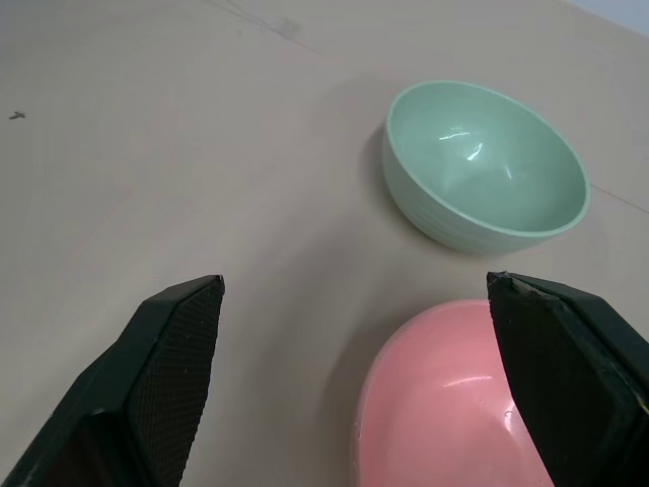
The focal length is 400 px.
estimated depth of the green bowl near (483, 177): 29.1 cm
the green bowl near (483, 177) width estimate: 12.6 cm
